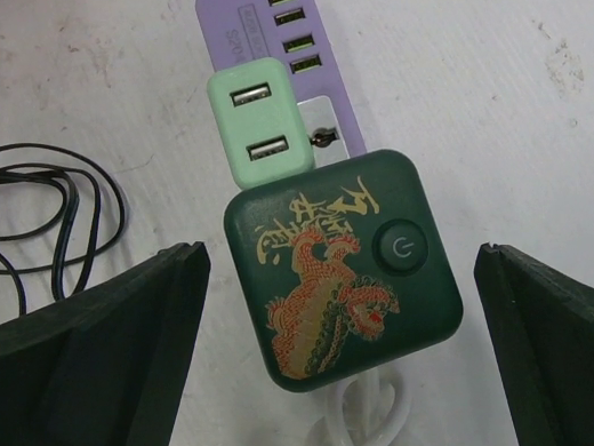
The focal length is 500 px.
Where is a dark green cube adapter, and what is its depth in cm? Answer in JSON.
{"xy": [353, 299], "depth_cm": 13.2}
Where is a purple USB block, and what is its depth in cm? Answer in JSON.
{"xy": [259, 18], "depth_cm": 20.5}
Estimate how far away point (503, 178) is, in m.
0.231
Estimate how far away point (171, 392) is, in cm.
12.4
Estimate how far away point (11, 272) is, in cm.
21.7
